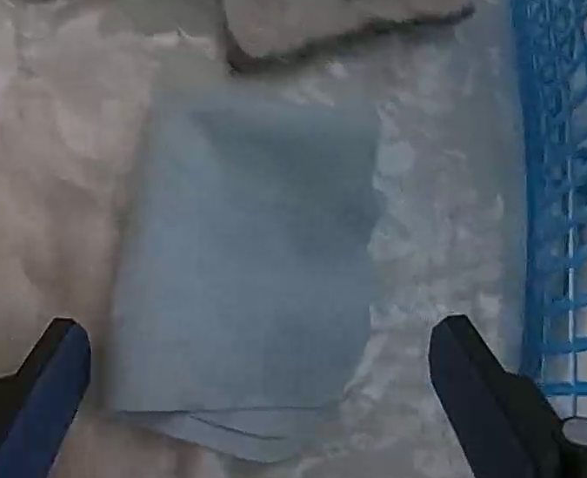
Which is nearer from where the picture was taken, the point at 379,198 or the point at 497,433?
the point at 497,433

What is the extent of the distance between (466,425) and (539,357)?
0.205 feet

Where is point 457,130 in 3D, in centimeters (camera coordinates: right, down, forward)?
(5.1, -3.2, 15.6)

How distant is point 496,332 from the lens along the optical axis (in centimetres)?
14.2

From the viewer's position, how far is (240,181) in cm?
13.0

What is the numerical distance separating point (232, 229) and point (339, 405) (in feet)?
0.167

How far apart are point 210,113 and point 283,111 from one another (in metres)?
0.018

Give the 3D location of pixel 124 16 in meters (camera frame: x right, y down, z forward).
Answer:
(-0.050, -0.065, 0.142)

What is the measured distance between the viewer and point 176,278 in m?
0.118

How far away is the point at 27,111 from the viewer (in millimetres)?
127

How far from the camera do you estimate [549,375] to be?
13.5 centimetres

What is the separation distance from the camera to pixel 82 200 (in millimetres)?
124

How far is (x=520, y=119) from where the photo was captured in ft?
0.534

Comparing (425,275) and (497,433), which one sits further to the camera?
(425,275)

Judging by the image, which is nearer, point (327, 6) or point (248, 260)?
point (248, 260)

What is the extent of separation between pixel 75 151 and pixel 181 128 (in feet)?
0.095

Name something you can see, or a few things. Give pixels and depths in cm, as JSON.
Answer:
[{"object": "pale blue folded cloth", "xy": [251, 268], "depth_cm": 12.6}]

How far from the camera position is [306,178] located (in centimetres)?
13.3
